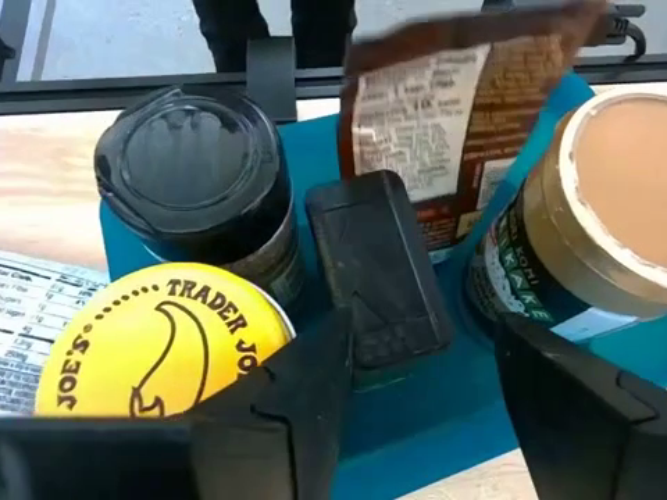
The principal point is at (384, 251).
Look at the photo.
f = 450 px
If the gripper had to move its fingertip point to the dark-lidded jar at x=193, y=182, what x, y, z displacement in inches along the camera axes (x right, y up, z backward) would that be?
(-2.1, 1.4, 0.2)

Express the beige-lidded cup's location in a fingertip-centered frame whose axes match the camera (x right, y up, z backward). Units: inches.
(1.9, 0.9, 0.2)

